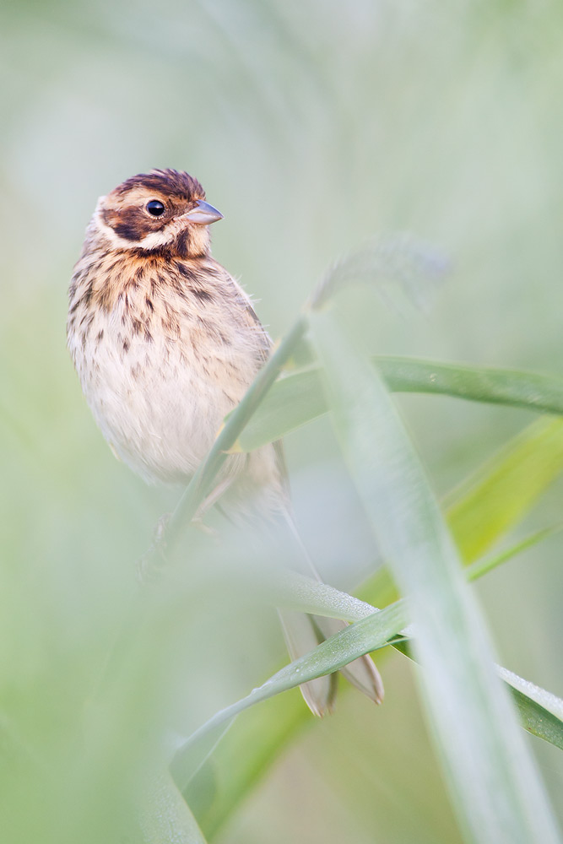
Prompt: How far into the scene is the curved grass blade at pixel (300,673), counting from the camera?
Options: 0.144 m | 0.308 m
Response: 0.308 m

